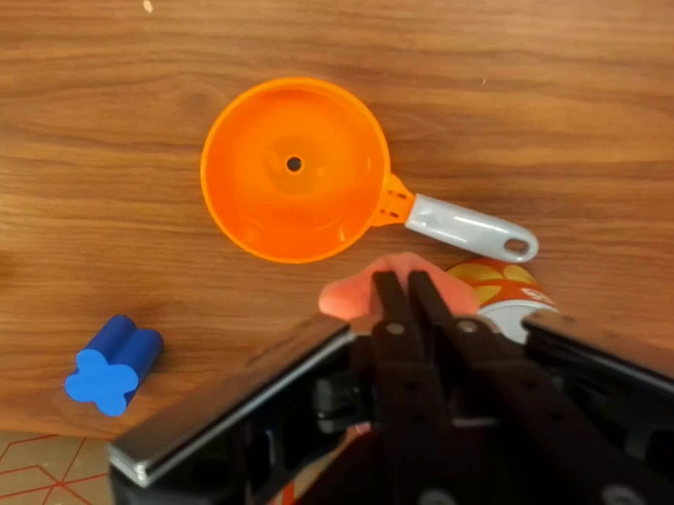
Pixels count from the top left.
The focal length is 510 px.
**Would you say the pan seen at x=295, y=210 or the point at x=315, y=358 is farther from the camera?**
the pan seen at x=295, y=210

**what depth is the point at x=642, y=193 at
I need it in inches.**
approximately 10.5 inches

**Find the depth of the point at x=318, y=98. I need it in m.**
approximately 0.233 metres

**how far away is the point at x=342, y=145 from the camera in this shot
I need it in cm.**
approximately 25.4 centimetres

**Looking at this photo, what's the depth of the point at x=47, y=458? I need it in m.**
approximately 0.317 metres

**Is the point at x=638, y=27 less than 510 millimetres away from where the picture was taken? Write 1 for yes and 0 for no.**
1

